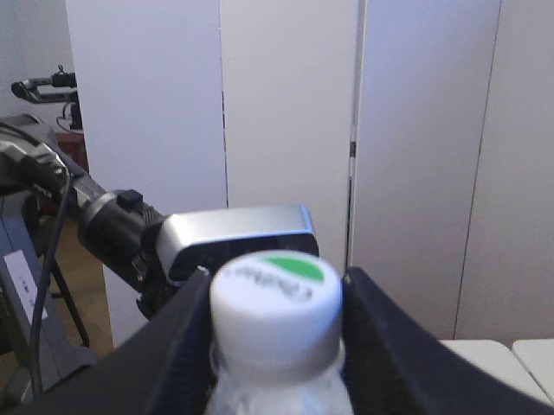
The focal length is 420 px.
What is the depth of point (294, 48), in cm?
126.5
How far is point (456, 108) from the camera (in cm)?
136.0
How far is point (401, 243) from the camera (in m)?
1.476
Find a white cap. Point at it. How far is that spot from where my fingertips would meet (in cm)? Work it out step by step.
Where the fingertips would meet: at (275, 280), depth ~ 12.1 cm
White cap: at (275, 300), depth ~ 9.9 cm
Ahead = object depth - fingertip depth = 9.9 - 12.1 = -2.2 cm
Right of the fingertips ~ 0.0 cm
Down from the fingertips ~ 0.0 cm
Straight-line distance = sqrt(ahead**2 + right**2 + down**2) = sqrt((-2.2)**2 + 0.0**2 + 0.0**2) = 2.2 cm
